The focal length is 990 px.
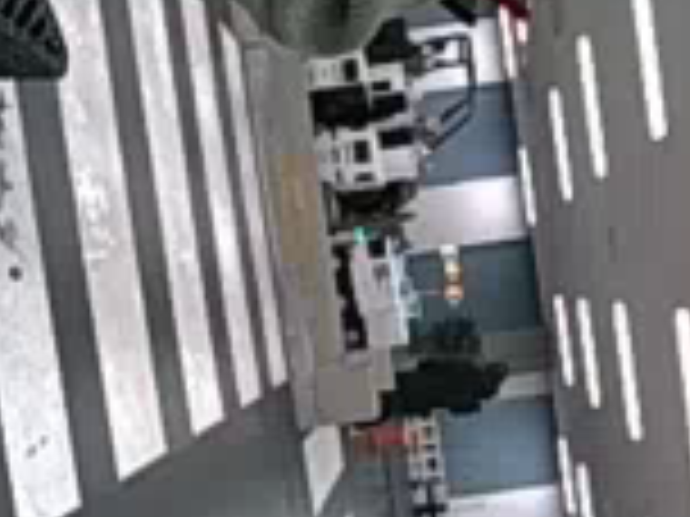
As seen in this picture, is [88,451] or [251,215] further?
[251,215]

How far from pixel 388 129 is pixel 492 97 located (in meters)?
2.02

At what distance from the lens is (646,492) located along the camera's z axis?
27.453 feet

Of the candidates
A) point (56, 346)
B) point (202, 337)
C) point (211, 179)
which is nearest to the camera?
point (56, 346)

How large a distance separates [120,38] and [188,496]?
72.34 inches

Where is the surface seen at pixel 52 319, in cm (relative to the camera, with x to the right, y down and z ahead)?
(-83.6, 18.1, 290.7)

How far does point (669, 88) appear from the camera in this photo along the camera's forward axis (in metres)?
6.05

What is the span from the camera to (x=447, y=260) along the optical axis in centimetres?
1128.5

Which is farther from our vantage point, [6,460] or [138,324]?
[138,324]

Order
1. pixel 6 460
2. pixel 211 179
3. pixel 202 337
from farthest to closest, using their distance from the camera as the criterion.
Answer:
pixel 211 179
pixel 202 337
pixel 6 460

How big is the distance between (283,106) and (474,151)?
437.3cm

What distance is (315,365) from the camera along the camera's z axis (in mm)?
7169

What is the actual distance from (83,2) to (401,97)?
6594 millimetres

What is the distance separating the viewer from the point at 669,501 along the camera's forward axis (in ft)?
24.82

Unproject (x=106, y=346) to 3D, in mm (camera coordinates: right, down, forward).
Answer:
(-781, 297, 3319)

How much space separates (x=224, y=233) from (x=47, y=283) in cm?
247.1

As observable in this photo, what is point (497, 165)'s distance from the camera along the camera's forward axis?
11.37 metres

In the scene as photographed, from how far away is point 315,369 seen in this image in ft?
23.25

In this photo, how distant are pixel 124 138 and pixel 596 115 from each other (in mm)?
5534

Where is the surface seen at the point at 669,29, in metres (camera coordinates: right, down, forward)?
(1.957, -1.378, 5.897)

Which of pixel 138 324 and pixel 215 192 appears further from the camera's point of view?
pixel 215 192

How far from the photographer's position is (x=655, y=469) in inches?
308.30

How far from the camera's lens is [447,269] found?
11.26 meters
